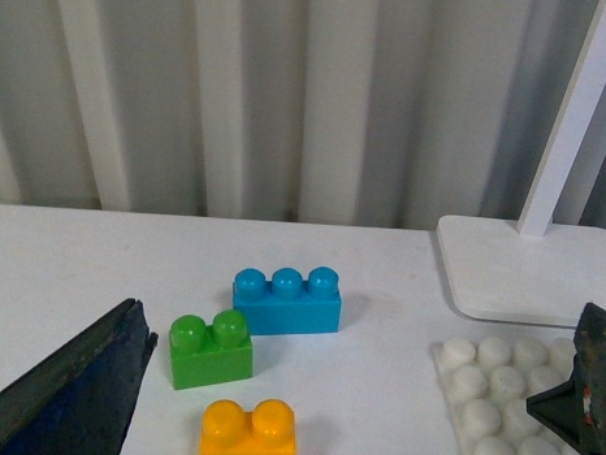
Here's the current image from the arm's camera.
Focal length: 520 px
* **point column 243, row 12 observed depth:** 56.2 centimeters
* **point column 457, row 190 observed depth:** 66.4 centimeters
* **point column 190, row 350 observed depth:** 40.5 centimeters
* **point column 420, row 17 observed depth:** 58.2 centimeters
